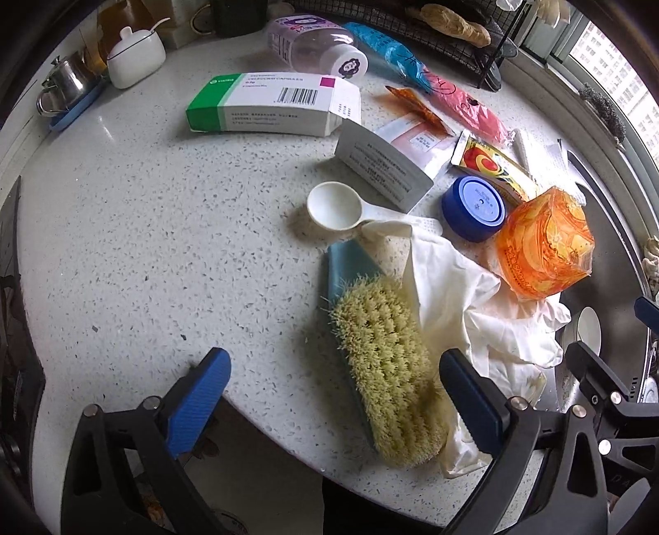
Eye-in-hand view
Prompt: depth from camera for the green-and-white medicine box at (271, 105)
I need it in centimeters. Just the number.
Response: 13.7

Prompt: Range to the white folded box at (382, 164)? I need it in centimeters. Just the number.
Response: 13.4

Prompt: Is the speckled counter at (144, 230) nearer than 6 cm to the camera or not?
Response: no

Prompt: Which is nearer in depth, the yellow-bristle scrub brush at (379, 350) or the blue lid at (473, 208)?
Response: yellow-bristle scrub brush

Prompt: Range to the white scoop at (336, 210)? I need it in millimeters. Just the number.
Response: 133

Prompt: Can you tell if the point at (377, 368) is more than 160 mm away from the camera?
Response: no

